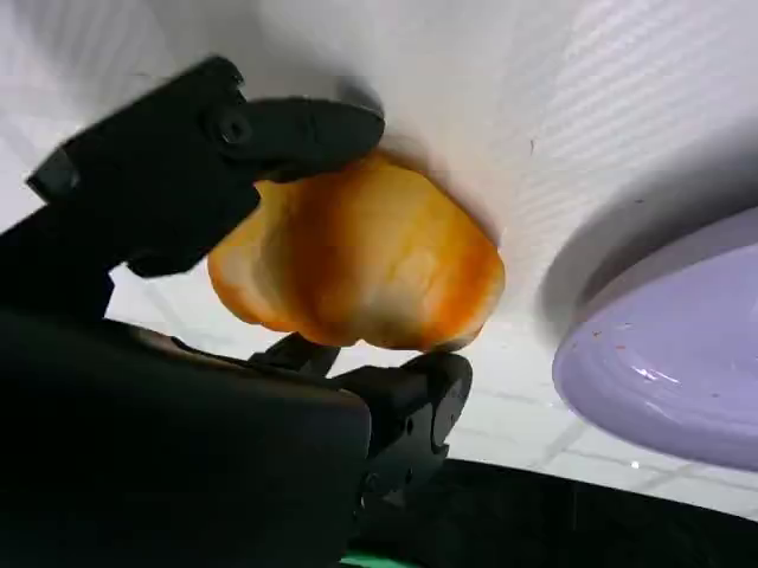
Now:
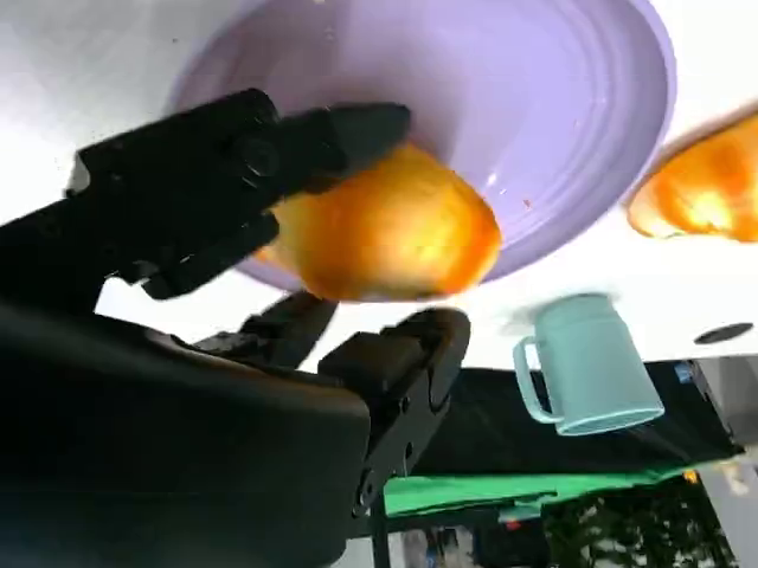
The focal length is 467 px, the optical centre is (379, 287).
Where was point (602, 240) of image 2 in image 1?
out of view
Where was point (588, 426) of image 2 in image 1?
out of view
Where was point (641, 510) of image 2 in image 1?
out of view
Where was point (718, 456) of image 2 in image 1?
out of view
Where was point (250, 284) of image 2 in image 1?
[544, 395]
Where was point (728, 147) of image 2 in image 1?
out of view
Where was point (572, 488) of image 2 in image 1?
out of view
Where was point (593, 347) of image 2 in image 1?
out of view
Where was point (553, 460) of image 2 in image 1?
out of view
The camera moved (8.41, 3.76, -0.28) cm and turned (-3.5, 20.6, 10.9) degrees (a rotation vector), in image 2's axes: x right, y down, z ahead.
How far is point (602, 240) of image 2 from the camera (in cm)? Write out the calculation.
Same point in image 1: out of view, so can't triangulate
Depth by eye ≈ 29.3 cm
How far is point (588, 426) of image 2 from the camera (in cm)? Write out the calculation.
Same point in image 1: out of view, so can't triangulate
Depth by eye ≈ 35.9 cm
